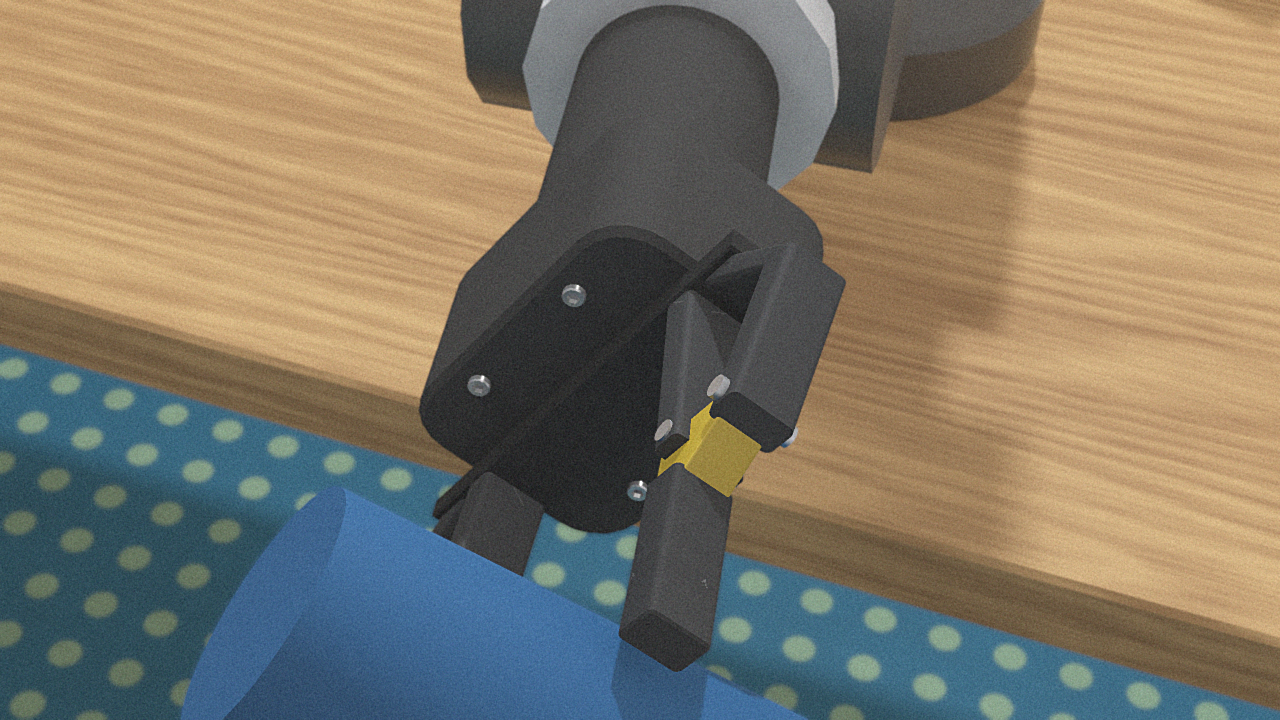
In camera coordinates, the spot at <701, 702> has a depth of 34 cm.
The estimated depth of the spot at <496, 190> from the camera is 68 cm.
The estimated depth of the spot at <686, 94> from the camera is 46 cm.
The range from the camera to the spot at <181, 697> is 167 cm.
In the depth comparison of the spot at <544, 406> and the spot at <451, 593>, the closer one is the spot at <451, 593>.
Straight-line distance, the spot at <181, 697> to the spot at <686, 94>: 132 cm.
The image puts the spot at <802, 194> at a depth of 69 cm.
